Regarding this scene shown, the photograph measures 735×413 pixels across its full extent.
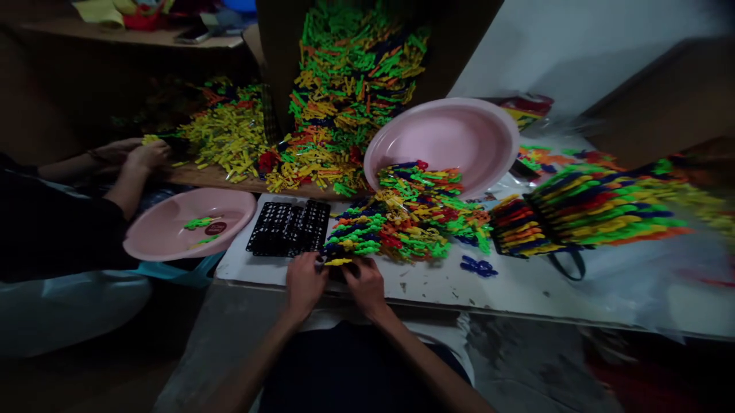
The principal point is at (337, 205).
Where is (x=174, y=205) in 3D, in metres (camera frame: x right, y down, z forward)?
(-0.530, 0.001, 0.588)

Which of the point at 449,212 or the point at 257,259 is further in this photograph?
the point at 449,212

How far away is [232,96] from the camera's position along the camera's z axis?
766 millimetres

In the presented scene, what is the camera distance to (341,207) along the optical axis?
54.1 cm

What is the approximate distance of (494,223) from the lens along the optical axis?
1.692ft

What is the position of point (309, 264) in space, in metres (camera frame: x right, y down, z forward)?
(-0.054, 0.156, 0.355)

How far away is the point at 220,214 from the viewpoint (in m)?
0.632

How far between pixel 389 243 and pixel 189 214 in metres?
0.699

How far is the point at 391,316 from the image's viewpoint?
32.7 cm

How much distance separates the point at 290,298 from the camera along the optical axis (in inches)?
13.06

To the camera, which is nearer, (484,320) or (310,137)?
(310,137)

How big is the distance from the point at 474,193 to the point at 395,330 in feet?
1.541

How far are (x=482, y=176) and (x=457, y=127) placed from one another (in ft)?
0.605

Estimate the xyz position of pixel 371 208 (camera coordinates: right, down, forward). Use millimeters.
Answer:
(96, 11, 498)

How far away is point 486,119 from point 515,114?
0.686 meters

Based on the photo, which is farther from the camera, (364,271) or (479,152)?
(479,152)

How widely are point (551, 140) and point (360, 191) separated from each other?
0.998m

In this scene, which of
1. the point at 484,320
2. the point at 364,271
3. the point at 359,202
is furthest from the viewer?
the point at 484,320

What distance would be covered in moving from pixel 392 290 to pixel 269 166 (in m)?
0.583

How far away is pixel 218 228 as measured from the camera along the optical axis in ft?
2.031

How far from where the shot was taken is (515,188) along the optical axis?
25.00 inches

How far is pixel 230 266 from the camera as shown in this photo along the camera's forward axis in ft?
1.387

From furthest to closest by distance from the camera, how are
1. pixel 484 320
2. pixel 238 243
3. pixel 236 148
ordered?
pixel 484 320 > pixel 236 148 > pixel 238 243
